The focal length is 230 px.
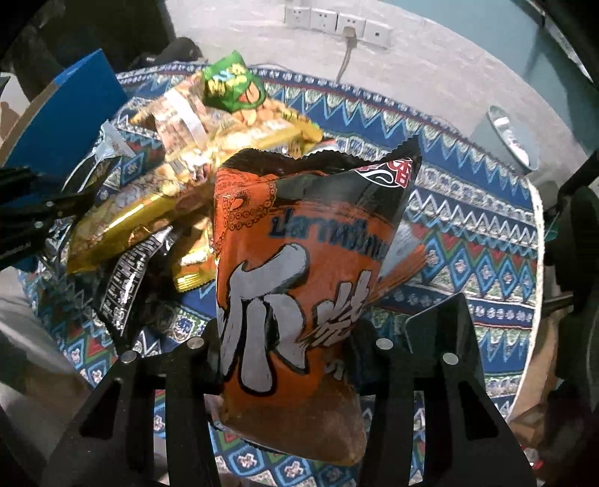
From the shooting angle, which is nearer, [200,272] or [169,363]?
[169,363]

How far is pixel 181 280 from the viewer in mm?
162

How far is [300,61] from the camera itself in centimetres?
63.6

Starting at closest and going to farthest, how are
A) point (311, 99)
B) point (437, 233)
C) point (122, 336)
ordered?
point (122, 336) < point (437, 233) < point (311, 99)

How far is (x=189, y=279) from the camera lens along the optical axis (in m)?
0.164

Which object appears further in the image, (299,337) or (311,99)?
(311,99)

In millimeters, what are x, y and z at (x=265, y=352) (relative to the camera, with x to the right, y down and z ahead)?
(-8, 34, 66)

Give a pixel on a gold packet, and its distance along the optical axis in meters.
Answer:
(124, 228), 0.123 meters

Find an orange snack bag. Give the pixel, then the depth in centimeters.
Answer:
(299, 284), 6.8 centimeters

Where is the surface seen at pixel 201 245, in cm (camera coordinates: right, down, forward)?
(-6.4, 0.2, 15.9)

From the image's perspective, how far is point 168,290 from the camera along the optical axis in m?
0.165

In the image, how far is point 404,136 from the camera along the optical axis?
204mm

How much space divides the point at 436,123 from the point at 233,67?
0.225 metres

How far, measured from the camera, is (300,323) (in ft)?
0.223

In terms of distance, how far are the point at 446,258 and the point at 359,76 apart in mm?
733

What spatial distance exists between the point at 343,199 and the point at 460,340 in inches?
7.31

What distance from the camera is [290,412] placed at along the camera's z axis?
6.0 cm

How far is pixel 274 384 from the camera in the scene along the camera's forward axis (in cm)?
6.3

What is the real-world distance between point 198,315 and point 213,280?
3.1 cm
